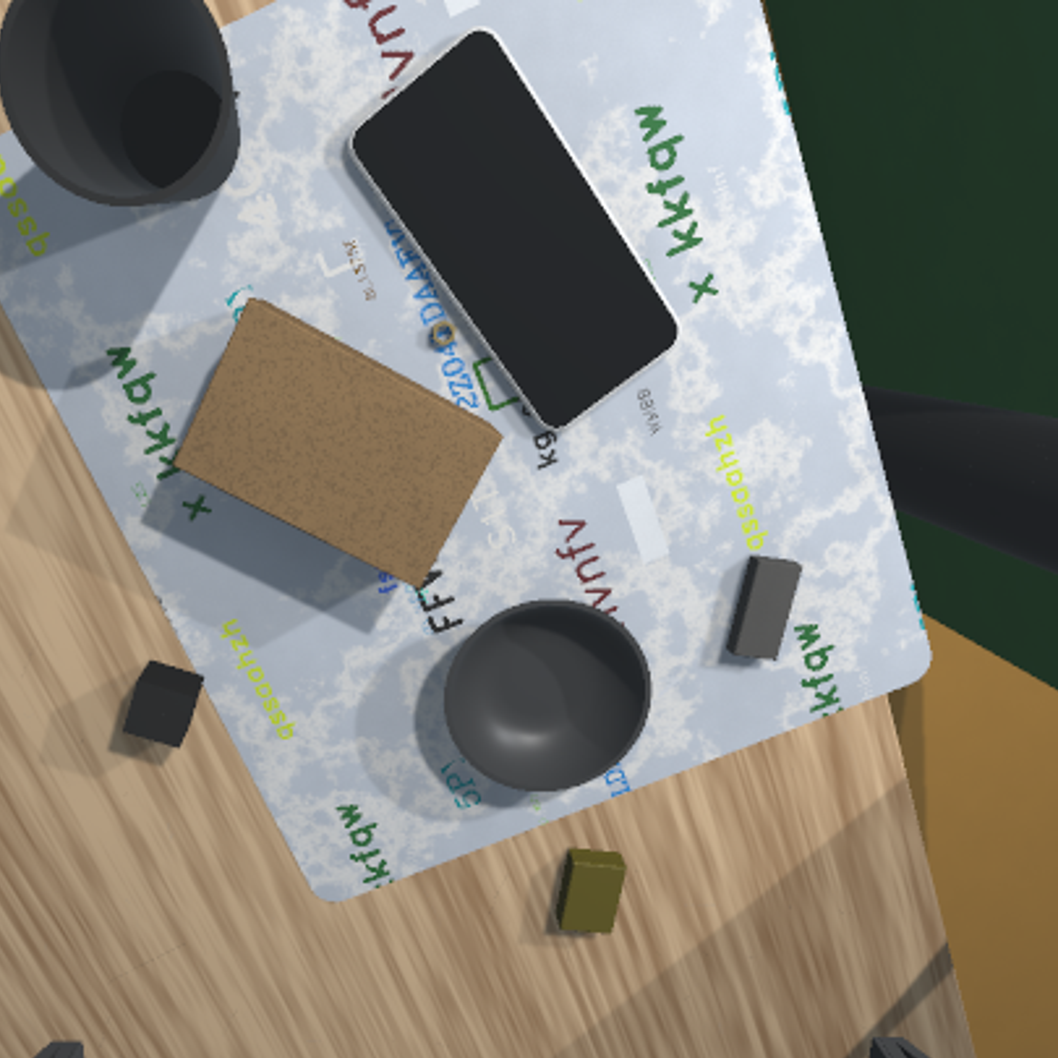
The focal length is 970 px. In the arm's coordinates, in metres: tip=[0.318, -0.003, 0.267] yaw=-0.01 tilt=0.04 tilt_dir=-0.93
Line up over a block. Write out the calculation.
Block: at (163, 704)
Spot straight below the gripper: (410, 543)
Gap right in the image ~ -0.115 m
Gap up in the image ~ -0.080 m
Image right, in the arm's axes = (cos(yaw), sin(yaw)) = (cos(-0.01), sin(-0.01)) = (1.000, -0.010)
Image up, in the arm's axes = (-sin(yaw), cos(yaw)) = (0.010, 1.000)
Move = gap right * image right + gap up * image up = -0.115 * (1.000, -0.010) + (-0.080) * (0.010, 1.000) = (-0.116, -0.079) m
New position = tip + move = (0.318, -0.003) + (-0.116, -0.079) = (0.202, -0.082) m
Length of the move = sqrt((-0.116)**2 + (-0.079)**2) = 0.140 m
Already lined up (within 0.02 m)? 0.140 >= 0.02, so no
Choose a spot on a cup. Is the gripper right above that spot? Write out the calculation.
Cup: at (121, 97)
Spot straight below the gripper: (410, 543)
Gap right in the image ~ -0.114 m
Gap up in the image ~ 0.174 m
Image right, in the arm's axes = (cos(yaw), sin(yaw)) = (cos(-0.01), sin(-0.01)) = (1.000, -0.010)
Image up, in the arm's axes = (-sin(yaw), cos(yaw)) = (0.010, 1.000)
Move = gap right * image right + gap up * image up = -0.114 * (1.000, -0.010) + 0.174 * (0.010, 1.000) = (-0.112, 0.175) m
New position = tip + move = (0.318, -0.003) + (-0.112, 0.175) = (0.206, 0.172) m
Length of the move = sqrt((-0.112)**2 + 0.175**2) = 0.208 m
Lined up (within 0.02 m)? 0.208 >= 0.02, so no
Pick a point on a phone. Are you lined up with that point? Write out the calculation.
Phone: at (513, 231)
Spot straight below the gripper: (410, 543)
Gap right in the image ~ 0.045 m
Gap up in the image ~ 0.124 m
Image right, in the arm's axes = (cos(yaw), sin(yaw)) = (cos(-0.01), sin(-0.01)) = (1.000, -0.010)
Image up, in the arm's axes = (-sin(yaw), cos(yaw)) = (0.010, 1.000)
Move = gap right * image right + gap up * image up = 0.045 * (1.000, -0.010) + 0.124 * (0.010, 1.000) = (0.046, 0.124) m
New position = tip + move = (0.318, -0.003) + (0.046, 0.124) = (0.364, 0.121) m
Length of the move = sqrt(0.046**2 + 0.124**2) = 0.132 m
Lined up (within 0.02 m)? 0.132 >= 0.02, so no
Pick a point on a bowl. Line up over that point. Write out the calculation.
Bowl: at (547, 696)
Spot straight below the gripper: (410, 543)
Gap right in the image ~ 0.069 m
Gap up in the image ~ -0.089 m
Image right, in the arm's axes = (cos(yaw), sin(yaw)) = (cos(-0.01), sin(-0.01)) = (1.000, -0.010)
Image up, in the arm's axes = (-sin(yaw), cos(yaw)) = (0.010, 1.000)
Move = gap right * image right + gap up * image up = 0.069 * (1.000, -0.010) + (-0.089) * (0.010, 1.000) = (0.068, -0.090) m
New position = tip + move = (0.318, -0.003) + (0.068, -0.090) = (0.386, -0.093) m
Length of the move = sqrt(0.068**2 + (-0.090)**2) = 0.113 m
Already lined up (within 0.02 m)? 0.113 >= 0.02, so no
